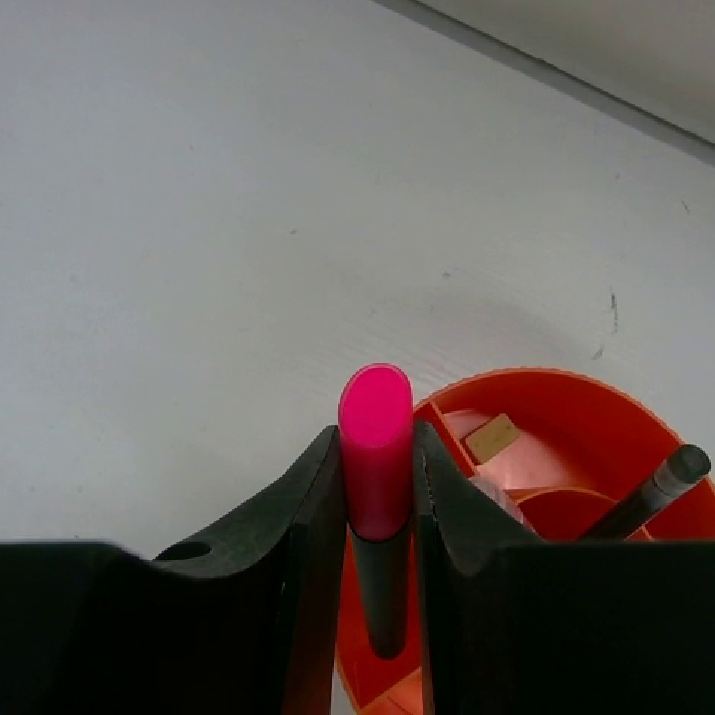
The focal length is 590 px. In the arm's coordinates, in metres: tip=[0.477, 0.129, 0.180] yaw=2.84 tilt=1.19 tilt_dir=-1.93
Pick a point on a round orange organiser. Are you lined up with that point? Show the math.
Round orange organiser: at (563, 440)
Spot straight below the gripper: (381, 437)
Offset right in the picture ≈ 0.090 m
Offset up in the picture ≈ 0.017 m
Picture right, in the arm's axes = (cos(yaw), sin(yaw)) = (cos(2.84), sin(2.84)) = (-0.955, 0.297)
Picture up, in the arm's axes = (-sin(yaw), cos(yaw)) = (-0.297, -0.955)
Move = offset right × picture right + offset up × picture up = 0.090 × (-0.955, 0.297) + 0.017 × (-0.297, -0.955) = (-0.091, 0.010) m
Target = tip + move = (0.477, 0.129) + (-0.091, 0.010) = (0.386, 0.139) m
Length of the move = √((-0.091)² + 0.010²) = 0.092 m
Lined up (within 0.02 m)? 0.092 ≥ 0.02, so no
